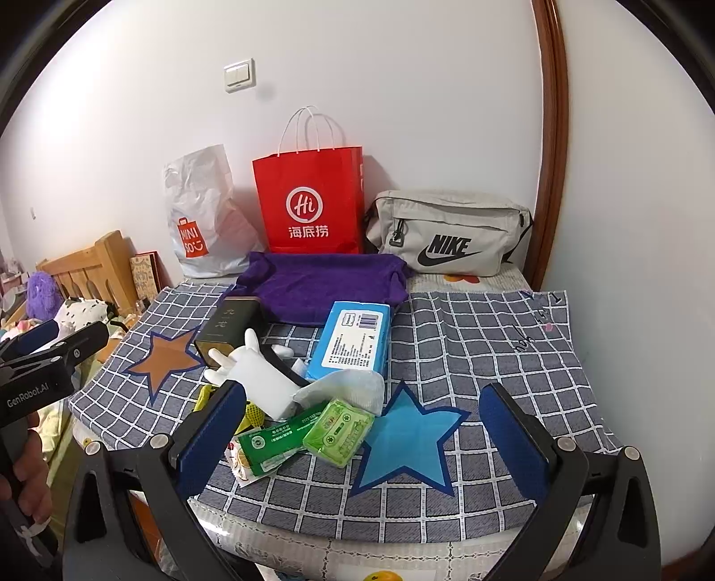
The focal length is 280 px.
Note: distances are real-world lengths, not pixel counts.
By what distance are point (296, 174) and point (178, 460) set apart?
57.9cm

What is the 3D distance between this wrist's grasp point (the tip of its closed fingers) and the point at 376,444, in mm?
210

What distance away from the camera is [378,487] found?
0.245 metres

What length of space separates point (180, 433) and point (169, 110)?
0.932 m

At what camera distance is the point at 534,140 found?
1.697 ft

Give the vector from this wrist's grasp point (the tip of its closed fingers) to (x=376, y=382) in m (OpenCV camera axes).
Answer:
(0.013, 0.045, 0.152)

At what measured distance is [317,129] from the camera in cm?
57.0

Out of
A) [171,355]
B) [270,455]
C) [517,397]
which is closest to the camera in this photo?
[270,455]

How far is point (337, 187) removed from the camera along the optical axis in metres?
0.540

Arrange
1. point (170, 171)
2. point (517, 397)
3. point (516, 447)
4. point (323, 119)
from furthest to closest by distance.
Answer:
point (323, 119)
point (170, 171)
point (517, 397)
point (516, 447)

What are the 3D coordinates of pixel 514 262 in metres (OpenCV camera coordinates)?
(0.445, -0.124, 0.721)

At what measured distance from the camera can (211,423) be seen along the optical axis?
7.5 cm

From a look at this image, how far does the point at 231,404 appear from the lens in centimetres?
9.1

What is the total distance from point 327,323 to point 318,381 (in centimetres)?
12.4

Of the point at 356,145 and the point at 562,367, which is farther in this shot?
the point at 356,145

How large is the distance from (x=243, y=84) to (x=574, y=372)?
948 millimetres

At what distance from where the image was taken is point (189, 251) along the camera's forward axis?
567mm

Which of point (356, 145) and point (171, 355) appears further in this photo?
point (356, 145)

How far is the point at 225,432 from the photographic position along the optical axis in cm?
8.4

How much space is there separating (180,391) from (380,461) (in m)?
0.319

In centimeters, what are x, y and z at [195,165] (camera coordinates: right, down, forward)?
(-35.3, -29.3, 44.9)

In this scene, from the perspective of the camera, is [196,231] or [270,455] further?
[196,231]

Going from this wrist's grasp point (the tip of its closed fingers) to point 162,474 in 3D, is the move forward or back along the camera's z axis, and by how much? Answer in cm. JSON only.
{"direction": "back", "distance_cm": 8.2}

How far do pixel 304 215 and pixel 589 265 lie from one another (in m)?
0.649

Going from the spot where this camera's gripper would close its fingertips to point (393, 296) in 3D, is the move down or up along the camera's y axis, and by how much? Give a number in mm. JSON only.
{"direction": "up", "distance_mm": 50}

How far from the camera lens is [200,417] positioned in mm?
75

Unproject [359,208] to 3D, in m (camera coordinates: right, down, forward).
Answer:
(-0.010, -0.218, 0.596)
